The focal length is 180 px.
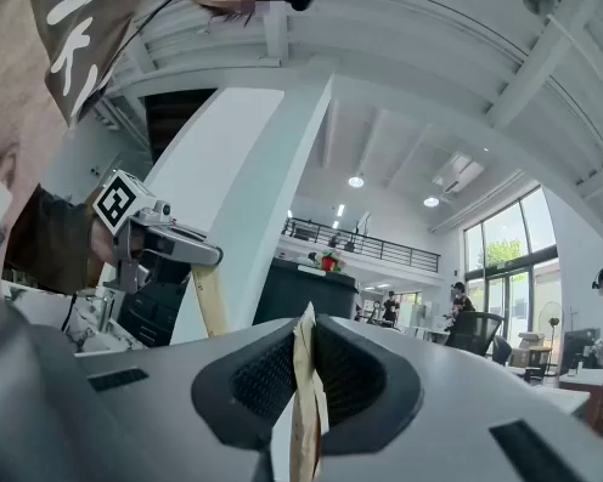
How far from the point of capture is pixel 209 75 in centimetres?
123.6

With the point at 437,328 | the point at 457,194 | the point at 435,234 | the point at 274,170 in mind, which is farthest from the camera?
the point at 435,234

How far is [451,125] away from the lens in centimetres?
105.6

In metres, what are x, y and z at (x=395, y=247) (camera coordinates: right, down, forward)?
(3.764, 0.286, 6.823)

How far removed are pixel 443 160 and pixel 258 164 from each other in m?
6.541

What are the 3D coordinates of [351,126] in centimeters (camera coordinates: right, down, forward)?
(161.3, -368.7, 513.5)

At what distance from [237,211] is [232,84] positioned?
1.510 meters

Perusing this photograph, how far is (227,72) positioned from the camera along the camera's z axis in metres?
1.184

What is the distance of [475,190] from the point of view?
4.320 meters

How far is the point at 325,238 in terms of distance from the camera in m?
7.333

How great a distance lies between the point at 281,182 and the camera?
0.724 m

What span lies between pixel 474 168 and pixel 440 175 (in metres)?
1.099

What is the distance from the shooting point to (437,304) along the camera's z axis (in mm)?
6046

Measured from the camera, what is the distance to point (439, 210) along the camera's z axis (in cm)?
646.7

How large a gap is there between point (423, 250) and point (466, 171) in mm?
3590

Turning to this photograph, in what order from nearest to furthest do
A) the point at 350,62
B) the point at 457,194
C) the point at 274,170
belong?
the point at 274,170
the point at 350,62
the point at 457,194

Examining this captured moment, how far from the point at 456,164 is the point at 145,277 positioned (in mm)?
6590

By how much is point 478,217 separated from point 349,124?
5.610 metres

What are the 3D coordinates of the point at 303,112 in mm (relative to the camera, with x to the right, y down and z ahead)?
(3, -691, 849)

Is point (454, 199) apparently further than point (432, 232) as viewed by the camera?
No

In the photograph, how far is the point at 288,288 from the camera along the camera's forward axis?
0.875 metres

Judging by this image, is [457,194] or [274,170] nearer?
[274,170]
